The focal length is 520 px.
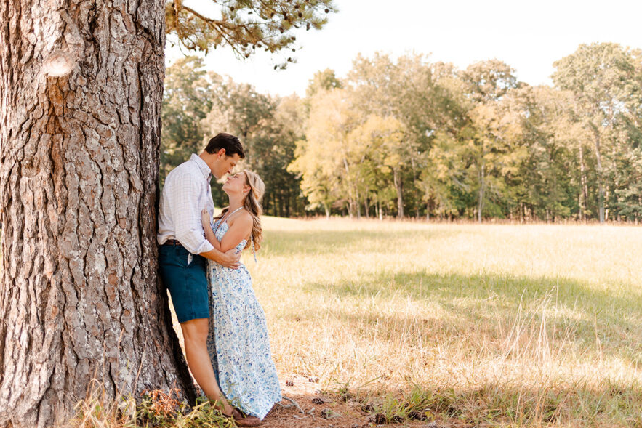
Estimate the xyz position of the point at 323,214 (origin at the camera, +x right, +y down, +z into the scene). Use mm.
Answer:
(272, -10, 51077)

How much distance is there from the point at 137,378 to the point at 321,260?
8.22 meters

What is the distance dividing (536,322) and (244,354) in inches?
146

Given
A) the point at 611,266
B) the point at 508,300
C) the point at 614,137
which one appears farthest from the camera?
the point at 614,137

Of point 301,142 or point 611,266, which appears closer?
point 611,266

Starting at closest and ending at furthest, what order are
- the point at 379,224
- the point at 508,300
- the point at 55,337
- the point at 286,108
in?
the point at 55,337 < the point at 508,300 < the point at 379,224 < the point at 286,108

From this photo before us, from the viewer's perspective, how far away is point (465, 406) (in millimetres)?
3555

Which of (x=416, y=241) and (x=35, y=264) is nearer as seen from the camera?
(x=35, y=264)

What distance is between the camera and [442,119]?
40491mm

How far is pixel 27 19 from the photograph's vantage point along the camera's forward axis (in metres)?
2.81

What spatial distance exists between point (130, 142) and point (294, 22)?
173 inches

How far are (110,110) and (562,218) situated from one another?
42.5 metres

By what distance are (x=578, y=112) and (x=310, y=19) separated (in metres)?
38.3

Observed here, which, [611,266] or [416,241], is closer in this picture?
[611,266]

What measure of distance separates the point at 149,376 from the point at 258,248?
44.9 inches

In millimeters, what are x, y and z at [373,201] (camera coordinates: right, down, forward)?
(4056, -969, 40560)

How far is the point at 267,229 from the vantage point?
73.1 feet

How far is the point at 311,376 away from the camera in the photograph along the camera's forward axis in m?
4.32

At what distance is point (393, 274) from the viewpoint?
8959 mm

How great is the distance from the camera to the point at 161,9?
3136mm

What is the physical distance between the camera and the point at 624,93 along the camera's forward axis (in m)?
37.8

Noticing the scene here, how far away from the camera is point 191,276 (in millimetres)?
3251

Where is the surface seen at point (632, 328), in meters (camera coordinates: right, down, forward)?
(3.55, 1.31, 6.09)
